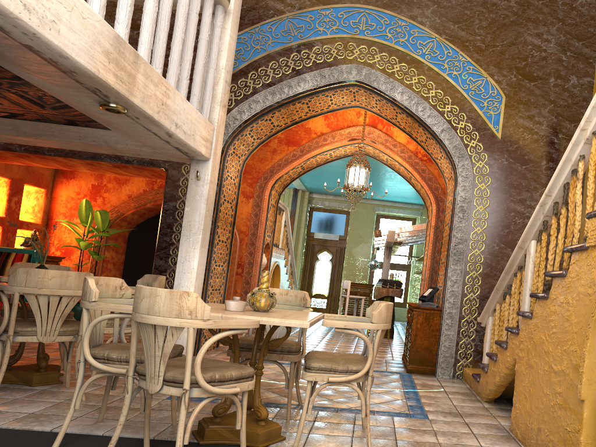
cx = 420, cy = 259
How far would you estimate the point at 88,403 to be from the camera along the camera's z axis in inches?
176

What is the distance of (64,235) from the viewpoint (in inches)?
404

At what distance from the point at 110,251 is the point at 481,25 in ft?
28.4

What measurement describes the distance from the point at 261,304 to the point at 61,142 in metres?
3.18

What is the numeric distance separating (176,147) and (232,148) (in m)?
2.98

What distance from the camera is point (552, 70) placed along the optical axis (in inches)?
313

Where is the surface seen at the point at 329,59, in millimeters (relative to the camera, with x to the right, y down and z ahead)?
(-1412, -3094, 7671)

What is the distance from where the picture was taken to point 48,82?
134 inches

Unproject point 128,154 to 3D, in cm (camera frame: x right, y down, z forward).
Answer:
(-318, -114, 542)

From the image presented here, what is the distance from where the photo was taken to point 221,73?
541 cm

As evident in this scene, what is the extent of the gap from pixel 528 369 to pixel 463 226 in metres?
3.43

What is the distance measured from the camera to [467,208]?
763cm

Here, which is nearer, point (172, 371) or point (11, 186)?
point (172, 371)

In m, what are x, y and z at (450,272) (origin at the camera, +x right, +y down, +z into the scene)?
(0.50, 0.20, 7.56)

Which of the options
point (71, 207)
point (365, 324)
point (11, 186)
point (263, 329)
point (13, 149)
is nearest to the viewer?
point (365, 324)

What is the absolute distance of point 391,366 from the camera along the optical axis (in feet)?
26.6

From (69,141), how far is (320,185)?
1187cm

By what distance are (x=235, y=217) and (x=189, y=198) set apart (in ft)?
10.6

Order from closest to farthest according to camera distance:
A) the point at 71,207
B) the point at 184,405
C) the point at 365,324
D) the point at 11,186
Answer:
the point at 184,405 < the point at 365,324 < the point at 11,186 < the point at 71,207

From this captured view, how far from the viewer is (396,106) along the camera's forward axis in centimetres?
787

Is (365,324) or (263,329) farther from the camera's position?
(263,329)

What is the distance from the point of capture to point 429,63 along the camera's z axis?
777cm

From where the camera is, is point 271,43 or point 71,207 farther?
point 71,207
